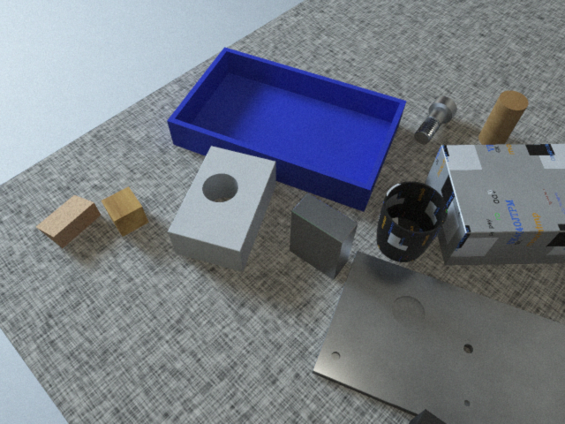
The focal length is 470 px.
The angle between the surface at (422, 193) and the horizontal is 89°.
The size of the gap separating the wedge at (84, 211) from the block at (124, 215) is 10 mm.
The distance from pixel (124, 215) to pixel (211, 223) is 94 mm.
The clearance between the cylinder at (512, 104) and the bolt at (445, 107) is 37 mm.
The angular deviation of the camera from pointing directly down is 33°.
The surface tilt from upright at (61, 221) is 62°.
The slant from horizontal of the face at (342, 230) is 0°.
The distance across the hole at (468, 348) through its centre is 9 mm.
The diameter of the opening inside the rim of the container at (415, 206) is 57 mm.
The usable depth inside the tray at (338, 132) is 35 mm.
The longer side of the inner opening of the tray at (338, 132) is 232 mm.
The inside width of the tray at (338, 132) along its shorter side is 131 mm.
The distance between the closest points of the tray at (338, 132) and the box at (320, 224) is 54 mm.
